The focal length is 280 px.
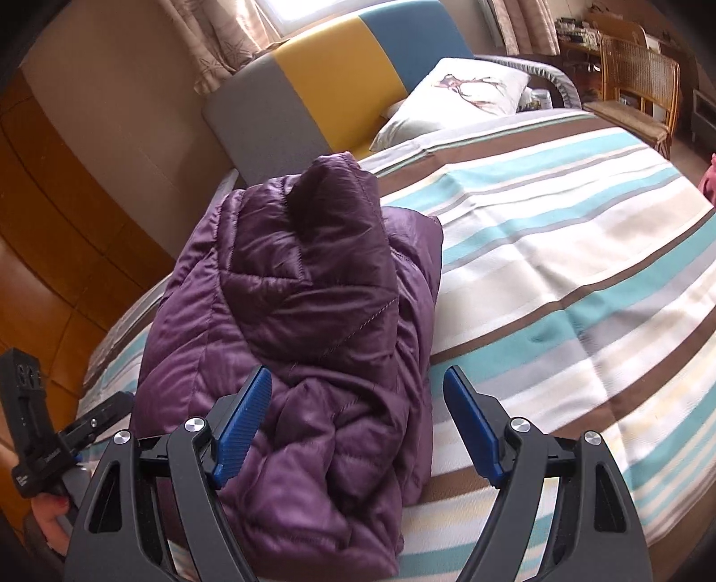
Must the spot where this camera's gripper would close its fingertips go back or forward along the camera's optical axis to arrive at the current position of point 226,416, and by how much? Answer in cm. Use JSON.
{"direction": "back", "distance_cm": 5.1}

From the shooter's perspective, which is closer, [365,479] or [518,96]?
[365,479]

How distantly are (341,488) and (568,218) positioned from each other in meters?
0.26

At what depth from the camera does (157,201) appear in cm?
123.2

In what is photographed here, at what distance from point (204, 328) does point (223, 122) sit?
3.503ft

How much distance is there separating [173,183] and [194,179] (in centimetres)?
14.4

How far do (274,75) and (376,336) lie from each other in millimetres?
1081

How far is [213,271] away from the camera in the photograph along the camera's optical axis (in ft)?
0.52

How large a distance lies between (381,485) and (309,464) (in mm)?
36

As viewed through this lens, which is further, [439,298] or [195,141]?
[195,141]

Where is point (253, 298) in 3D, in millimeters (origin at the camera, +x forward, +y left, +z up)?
(141, 55, 0)

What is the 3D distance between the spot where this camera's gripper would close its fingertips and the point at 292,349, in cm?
3.4

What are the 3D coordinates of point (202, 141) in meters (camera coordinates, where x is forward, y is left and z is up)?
(1.066, 0.775, 0.793)

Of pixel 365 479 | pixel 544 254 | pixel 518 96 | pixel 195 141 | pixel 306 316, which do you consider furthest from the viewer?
pixel 195 141

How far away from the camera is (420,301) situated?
5.84 inches

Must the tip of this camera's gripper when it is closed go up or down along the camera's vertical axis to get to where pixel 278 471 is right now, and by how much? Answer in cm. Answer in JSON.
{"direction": "down", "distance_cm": 3.5}

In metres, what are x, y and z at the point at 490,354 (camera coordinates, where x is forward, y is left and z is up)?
(0.155, -0.083, -0.035)

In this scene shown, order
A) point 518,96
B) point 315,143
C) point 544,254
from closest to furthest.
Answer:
point 544,254, point 518,96, point 315,143

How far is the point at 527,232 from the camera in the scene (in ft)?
0.63

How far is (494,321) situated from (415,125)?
1.855 ft

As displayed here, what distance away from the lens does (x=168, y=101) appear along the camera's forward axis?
0.84 m

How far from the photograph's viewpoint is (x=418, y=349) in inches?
5.46

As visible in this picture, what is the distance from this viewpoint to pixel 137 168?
1.05m

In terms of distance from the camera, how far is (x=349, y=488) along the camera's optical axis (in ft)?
0.33

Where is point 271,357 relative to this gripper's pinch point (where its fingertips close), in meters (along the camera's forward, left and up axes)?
(0.004, 0.044, 0.007)

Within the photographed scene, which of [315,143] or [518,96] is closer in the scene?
[518,96]

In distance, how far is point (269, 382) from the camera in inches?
4.39
